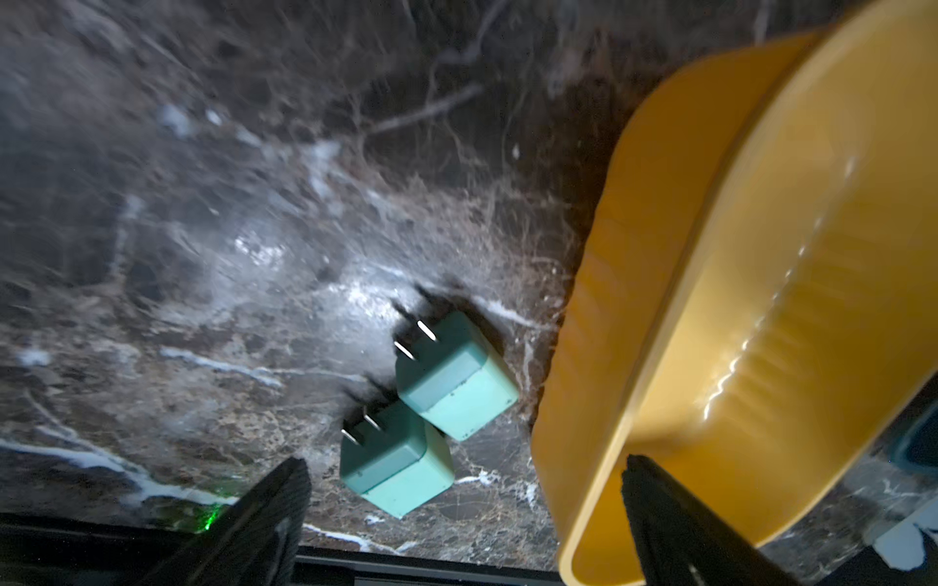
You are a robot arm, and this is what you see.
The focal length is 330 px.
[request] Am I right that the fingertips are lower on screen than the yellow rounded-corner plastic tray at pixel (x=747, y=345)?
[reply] Yes.
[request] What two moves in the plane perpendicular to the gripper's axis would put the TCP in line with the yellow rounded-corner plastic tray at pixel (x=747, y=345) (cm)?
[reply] Right by 18.3 centimetres, then down by 3.9 centimetres.
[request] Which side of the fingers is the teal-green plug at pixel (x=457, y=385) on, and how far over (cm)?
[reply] Left by 0.2 centimetres.
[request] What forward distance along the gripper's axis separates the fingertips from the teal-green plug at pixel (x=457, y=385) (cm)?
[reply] Approximately 4.5 centimetres.
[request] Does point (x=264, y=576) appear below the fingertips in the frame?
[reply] Yes.
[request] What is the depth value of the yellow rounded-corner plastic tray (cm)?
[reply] Approximately 21.1 centimetres.
